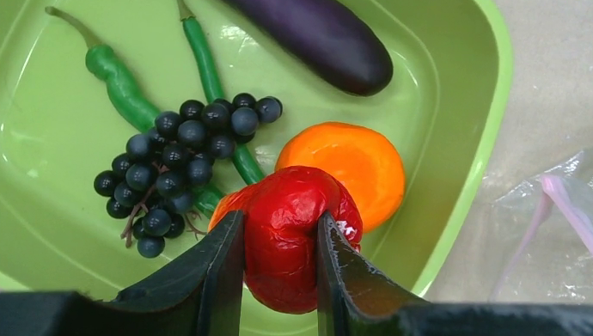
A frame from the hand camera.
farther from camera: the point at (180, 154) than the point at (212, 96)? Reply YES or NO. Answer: NO
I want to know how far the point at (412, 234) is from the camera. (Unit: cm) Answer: 23.3 cm
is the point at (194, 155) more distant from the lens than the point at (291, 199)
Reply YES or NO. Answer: YES
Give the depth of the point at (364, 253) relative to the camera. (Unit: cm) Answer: 27.4 cm
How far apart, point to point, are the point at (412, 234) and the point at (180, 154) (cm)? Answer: 15.5 cm
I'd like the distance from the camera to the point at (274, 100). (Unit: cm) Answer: 25.2 cm
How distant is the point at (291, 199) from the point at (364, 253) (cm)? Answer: 16.0 cm
